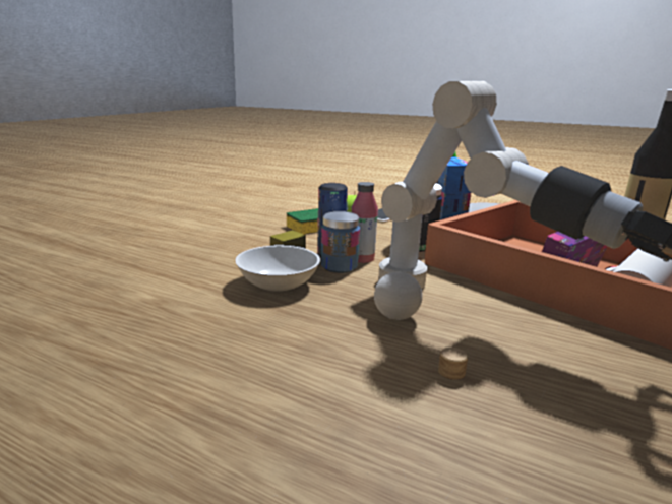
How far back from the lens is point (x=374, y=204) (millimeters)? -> 877 millimeters
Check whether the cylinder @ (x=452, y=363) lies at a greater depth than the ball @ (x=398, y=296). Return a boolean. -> false
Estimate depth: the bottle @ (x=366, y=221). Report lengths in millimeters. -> 875 millimeters
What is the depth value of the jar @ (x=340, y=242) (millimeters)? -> 825 millimeters
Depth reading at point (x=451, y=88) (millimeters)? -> 645 millimeters
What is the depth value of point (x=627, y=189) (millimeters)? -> 988 millimeters
